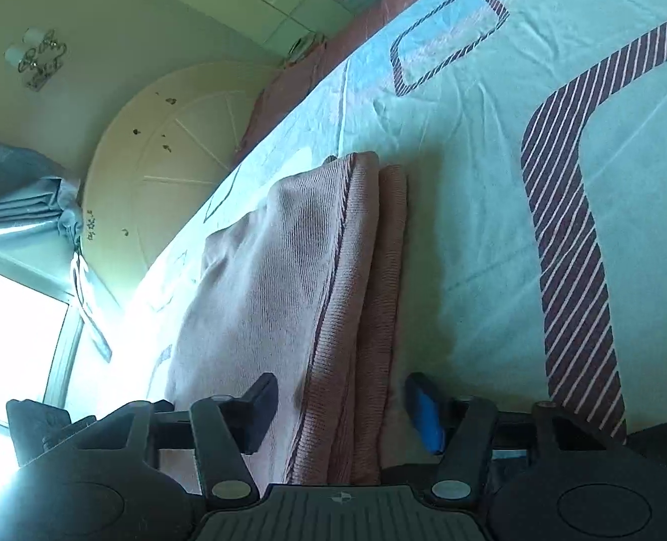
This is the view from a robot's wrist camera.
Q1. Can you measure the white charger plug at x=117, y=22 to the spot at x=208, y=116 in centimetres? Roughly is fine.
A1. Not visible

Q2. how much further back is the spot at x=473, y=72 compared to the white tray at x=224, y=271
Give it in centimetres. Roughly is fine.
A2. Not in this picture

